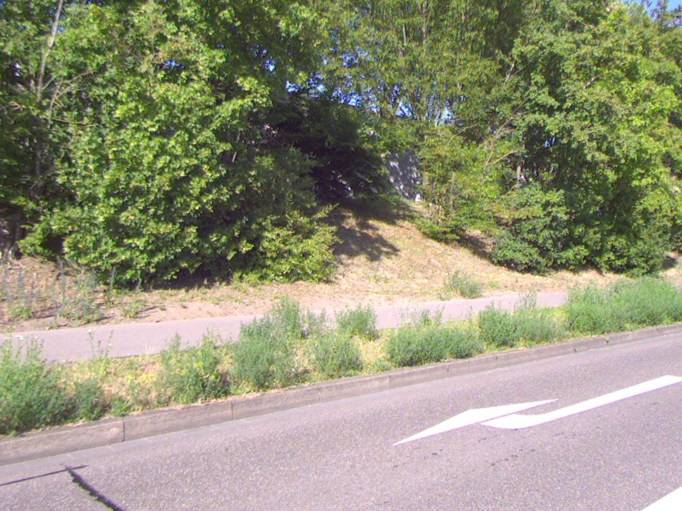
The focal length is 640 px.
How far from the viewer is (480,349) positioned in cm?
839

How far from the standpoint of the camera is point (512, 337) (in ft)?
29.3

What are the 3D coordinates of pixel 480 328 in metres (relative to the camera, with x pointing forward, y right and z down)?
(8.99, 1.95, 0.98)

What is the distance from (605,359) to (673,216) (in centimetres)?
1520

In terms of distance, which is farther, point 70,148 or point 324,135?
point 324,135

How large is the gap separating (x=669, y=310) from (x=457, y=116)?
12552 mm

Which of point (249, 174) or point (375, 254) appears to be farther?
point (375, 254)

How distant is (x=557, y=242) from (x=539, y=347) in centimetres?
1045

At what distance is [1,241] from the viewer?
1010 cm

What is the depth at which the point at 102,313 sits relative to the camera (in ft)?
30.4

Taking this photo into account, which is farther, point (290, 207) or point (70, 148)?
point (290, 207)

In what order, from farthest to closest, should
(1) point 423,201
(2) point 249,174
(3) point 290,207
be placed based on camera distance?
(1) point 423,201
(3) point 290,207
(2) point 249,174

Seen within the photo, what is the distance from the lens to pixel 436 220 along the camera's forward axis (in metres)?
19.0

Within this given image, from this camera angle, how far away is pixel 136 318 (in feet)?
31.0

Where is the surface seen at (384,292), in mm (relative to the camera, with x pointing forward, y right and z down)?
(13391, 904, 753)

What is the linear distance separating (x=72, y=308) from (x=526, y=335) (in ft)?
21.3

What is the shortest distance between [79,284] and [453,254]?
1060 cm

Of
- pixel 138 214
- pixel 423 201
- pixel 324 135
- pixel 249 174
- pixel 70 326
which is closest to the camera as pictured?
pixel 70 326

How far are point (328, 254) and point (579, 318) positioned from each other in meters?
5.07

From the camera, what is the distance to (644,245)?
70.3 feet

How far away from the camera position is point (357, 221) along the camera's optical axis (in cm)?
1767

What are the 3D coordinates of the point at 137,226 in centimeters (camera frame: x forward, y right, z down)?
(1002, -323, -44)

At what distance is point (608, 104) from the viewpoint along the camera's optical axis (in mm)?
17113
